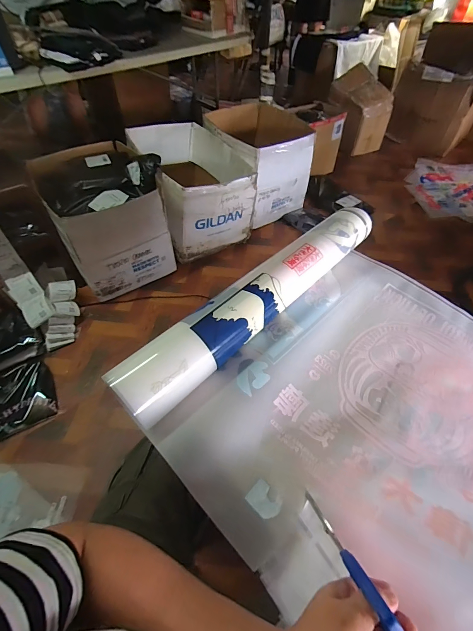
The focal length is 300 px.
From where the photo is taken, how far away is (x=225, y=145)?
1.522 meters

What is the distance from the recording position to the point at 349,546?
35.2 cm

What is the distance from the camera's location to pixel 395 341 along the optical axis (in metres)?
0.546

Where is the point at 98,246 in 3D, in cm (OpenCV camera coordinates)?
(-55.2, -27.7, 120.4)

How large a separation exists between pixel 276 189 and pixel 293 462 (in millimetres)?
1491

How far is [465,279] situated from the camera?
4.890 ft

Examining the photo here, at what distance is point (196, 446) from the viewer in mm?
425

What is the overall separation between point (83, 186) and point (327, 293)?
1.124 meters

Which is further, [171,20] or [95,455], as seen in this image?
[171,20]

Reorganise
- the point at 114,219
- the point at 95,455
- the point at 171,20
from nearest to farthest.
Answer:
the point at 95,455, the point at 114,219, the point at 171,20

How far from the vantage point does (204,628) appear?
0.246 m

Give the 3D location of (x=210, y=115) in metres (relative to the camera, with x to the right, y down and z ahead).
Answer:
(-0.143, -1.103, 1.659)

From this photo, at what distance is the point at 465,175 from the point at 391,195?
0.603 m

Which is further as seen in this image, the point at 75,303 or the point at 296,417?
the point at 75,303

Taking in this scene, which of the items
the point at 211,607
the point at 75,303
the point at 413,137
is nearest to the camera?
the point at 211,607

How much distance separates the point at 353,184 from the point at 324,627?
217.8cm

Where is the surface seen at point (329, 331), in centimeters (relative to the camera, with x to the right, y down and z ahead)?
(17.1, 2.9, 55.5)

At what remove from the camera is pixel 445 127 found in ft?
6.730

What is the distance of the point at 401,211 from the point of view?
181.1 centimetres

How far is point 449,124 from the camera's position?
2.034 meters

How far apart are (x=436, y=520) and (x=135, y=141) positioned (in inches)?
65.81

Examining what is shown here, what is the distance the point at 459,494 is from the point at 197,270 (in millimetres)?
1307

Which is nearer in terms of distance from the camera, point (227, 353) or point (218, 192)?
point (227, 353)
